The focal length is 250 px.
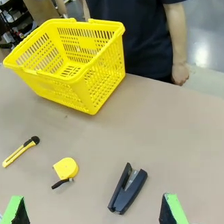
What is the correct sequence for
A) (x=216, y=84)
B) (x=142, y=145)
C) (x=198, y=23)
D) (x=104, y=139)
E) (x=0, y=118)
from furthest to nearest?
(x=198, y=23)
(x=216, y=84)
(x=0, y=118)
(x=104, y=139)
(x=142, y=145)

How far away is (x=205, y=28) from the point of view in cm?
243.7

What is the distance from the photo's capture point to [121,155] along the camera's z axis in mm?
632

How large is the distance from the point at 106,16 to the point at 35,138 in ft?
1.66

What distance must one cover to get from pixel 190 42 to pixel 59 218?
7.262 feet

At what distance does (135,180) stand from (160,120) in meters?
0.20

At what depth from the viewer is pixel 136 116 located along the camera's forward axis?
0.70 meters

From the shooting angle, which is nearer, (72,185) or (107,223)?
(107,223)

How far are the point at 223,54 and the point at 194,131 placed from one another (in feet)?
5.94

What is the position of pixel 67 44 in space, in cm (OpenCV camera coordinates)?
(-16.0, -25.3, 88.2)

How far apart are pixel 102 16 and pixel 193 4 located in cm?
241.4

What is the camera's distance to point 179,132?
2.062ft

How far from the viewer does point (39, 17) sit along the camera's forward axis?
2.13 meters

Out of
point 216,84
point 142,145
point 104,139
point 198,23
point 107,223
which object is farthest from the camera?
point 198,23

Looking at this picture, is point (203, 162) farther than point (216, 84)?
No

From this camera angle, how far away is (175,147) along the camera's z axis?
1.982 feet

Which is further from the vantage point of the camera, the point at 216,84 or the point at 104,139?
the point at 216,84

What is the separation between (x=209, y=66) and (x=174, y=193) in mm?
1793

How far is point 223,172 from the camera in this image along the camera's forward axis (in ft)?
1.72

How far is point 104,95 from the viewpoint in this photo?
73.8cm

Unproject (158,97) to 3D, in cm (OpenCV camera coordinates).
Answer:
(13.9, -4.4, 72.4)

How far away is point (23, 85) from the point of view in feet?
3.19

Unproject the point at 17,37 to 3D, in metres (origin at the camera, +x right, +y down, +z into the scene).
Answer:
(-1.255, -1.024, 3.059)
